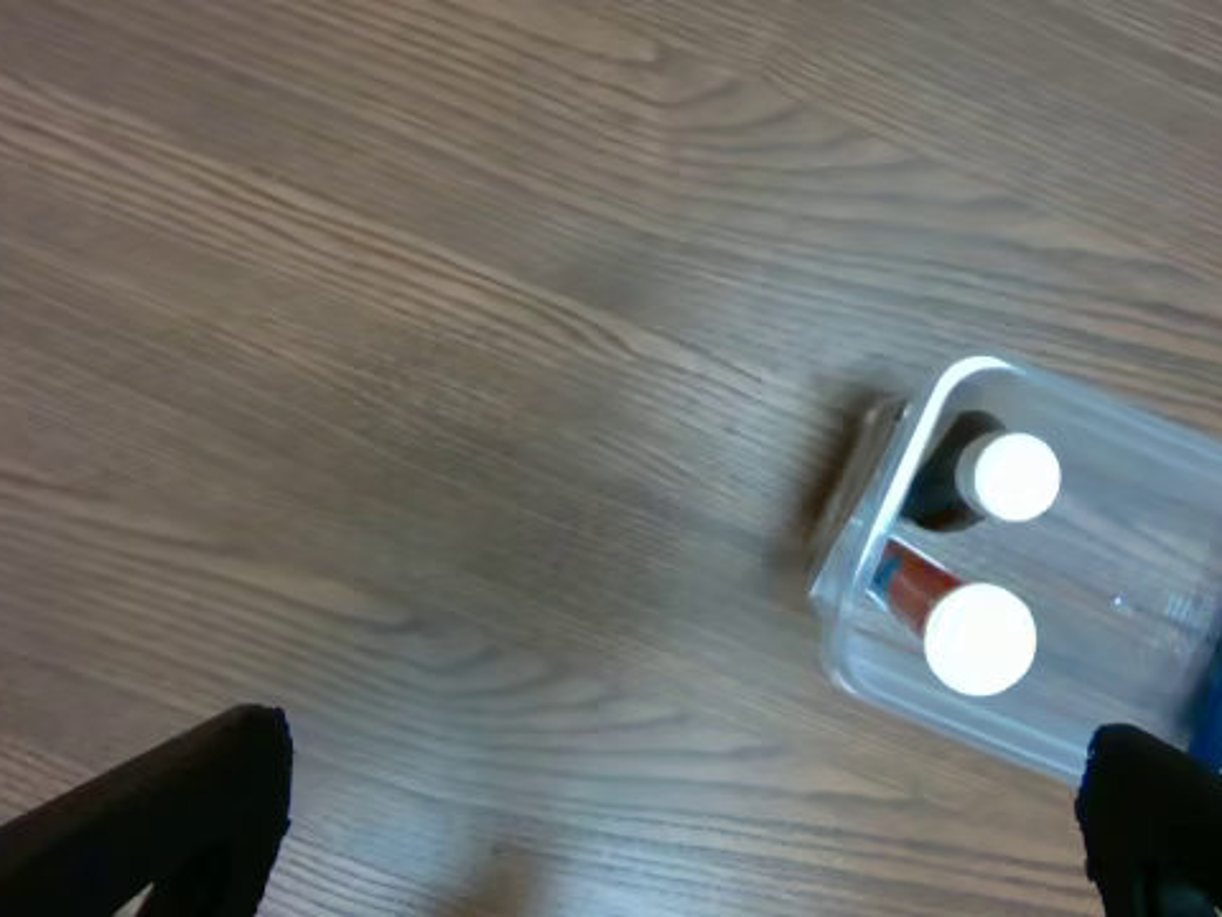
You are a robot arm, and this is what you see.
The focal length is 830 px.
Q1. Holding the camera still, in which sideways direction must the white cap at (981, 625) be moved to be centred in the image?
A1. left

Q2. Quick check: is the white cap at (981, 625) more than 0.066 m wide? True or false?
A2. False.

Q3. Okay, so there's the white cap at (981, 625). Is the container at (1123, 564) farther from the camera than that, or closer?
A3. farther

